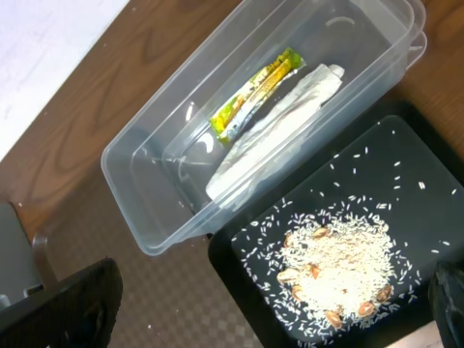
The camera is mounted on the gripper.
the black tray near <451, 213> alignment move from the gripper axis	right 17 cm and down 9 cm
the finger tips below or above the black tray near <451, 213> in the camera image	below
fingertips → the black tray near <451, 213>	27 cm
